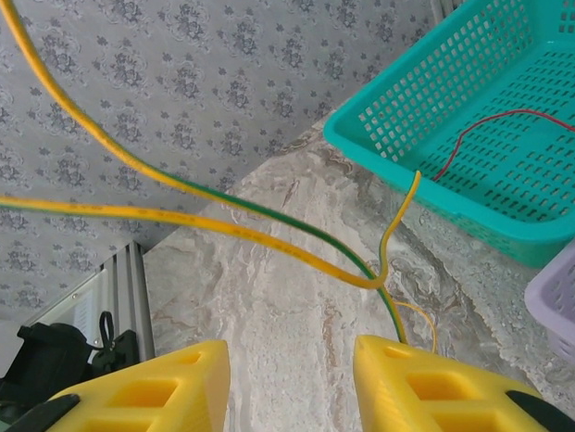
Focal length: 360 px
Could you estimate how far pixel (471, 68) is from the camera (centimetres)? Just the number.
43.4
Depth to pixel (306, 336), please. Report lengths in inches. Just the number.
14.4
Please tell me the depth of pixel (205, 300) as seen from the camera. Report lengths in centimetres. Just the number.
47.0
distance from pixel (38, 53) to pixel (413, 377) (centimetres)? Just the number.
59.0
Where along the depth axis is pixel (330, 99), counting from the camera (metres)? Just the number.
0.681
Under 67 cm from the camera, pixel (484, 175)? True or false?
True.
